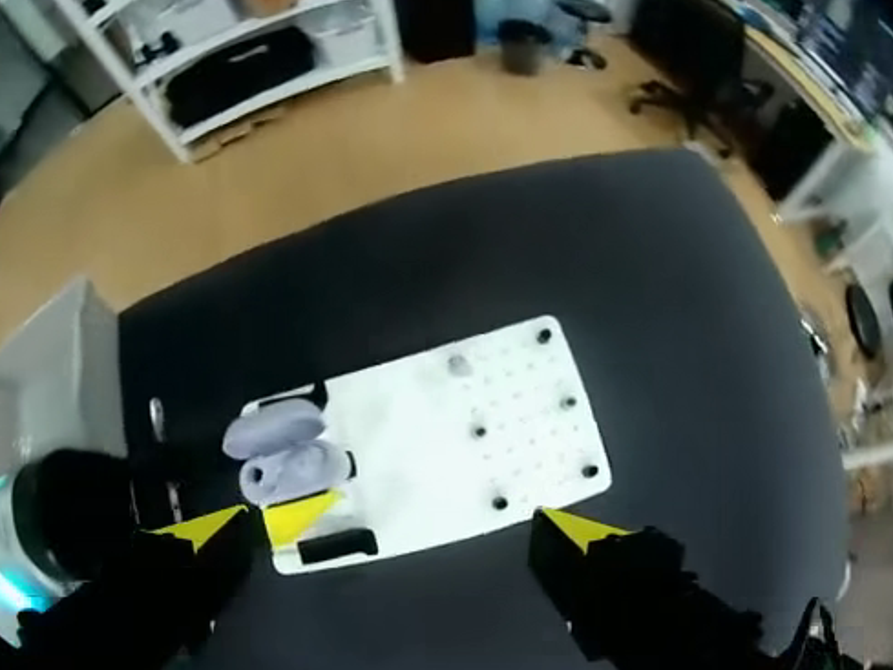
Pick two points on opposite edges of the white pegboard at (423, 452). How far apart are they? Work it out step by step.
Real size ≈ 16.1 cm
Edges: (396, 360), (450, 543)
Size in pixels = √((450 - 396)² + (543 - 360)²) = 191 px
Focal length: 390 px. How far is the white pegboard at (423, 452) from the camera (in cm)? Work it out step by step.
Distance from the camera = focal length · real size / size in pixels = 390 · 16.1 / 191 = 32.9 cm
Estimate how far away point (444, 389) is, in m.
0.322
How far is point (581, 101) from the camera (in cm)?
137.7
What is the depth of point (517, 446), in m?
0.304
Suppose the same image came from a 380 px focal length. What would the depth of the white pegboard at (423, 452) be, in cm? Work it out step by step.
Distance from the camera = focal length · real size / size in pixels = 380 · 16.1 / 191 = 32.0 cm
